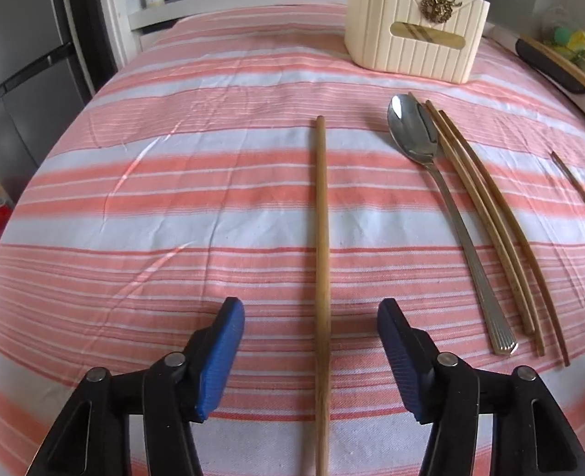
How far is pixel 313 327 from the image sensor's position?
121mm

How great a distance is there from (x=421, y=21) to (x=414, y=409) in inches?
13.46

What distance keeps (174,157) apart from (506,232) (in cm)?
23.4

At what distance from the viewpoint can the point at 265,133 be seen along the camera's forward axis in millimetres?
203

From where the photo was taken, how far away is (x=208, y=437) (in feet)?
0.300

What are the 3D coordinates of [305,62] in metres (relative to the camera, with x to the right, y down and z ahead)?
(0.012, -0.200, 0.281)

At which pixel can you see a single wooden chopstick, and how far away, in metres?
(321, 272), 0.137 metres

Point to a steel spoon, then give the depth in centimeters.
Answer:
(417,134), 18.6 centimeters

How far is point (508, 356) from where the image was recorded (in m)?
0.103

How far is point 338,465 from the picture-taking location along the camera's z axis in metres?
0.085

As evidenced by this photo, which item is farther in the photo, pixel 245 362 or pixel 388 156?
pixel 388 156

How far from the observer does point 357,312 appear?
0.125 meters

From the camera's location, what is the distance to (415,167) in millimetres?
181

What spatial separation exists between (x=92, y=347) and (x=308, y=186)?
15.5 centimetres

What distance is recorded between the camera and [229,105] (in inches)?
8.99

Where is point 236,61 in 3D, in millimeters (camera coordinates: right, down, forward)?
(-70, -209, 288)

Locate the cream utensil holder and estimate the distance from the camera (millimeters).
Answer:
(412, 47), 249 millimeters

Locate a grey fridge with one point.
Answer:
[4, 64]

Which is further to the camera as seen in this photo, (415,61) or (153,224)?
(415,61)

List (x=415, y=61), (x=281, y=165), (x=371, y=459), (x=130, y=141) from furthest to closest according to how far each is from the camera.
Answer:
(x=415, y=61) > (x=130, y=141) > (x=281, y=165) > (x=371, y=459)

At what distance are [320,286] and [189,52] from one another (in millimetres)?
387
